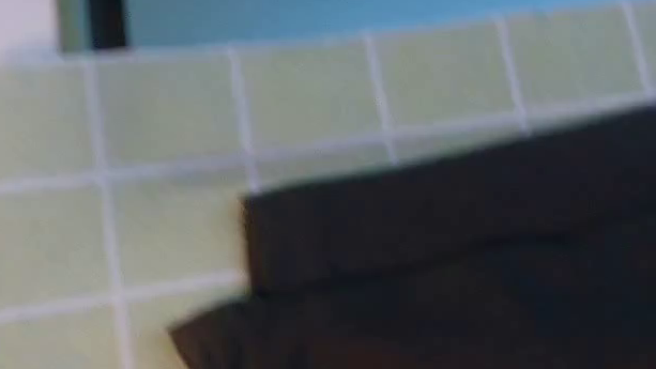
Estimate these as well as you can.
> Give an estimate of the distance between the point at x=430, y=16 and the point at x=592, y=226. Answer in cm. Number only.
8.9
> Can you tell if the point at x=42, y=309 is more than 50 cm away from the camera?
No
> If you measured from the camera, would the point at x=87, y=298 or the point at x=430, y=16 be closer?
point at x=87, y=298
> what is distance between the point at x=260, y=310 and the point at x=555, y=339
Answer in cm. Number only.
9.0
